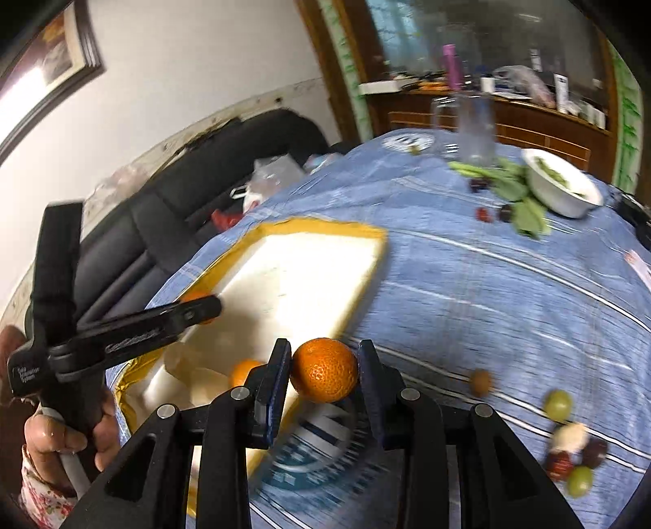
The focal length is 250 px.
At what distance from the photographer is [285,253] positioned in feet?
1.064

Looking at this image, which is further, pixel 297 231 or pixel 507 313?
pixel 297 231

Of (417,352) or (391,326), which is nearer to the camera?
(417,352)

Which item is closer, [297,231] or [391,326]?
[391,326]

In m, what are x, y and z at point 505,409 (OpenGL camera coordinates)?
(0.136, -0.095, -0.129)

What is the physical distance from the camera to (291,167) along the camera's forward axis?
0.784m

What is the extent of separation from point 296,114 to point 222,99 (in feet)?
1.382

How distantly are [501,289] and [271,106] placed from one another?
58.17 inches

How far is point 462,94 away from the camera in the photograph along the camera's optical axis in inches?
10.92

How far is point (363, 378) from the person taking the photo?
3.76 inches

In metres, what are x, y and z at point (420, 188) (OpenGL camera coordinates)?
(0.156, 0.147, -0.355)

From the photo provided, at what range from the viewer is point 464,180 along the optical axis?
1.136 feet

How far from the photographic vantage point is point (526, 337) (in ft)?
0.515

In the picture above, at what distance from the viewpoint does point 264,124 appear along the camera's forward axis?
3.407 feet

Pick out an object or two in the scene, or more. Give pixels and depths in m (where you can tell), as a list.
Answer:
- orange [195, 296]
- cloth [488, 293]: 0.200 m
- white bowl [561, 187]

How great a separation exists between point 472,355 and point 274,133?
4.083 feet

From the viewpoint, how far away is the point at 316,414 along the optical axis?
17.6cm

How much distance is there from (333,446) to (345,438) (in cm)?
1.1
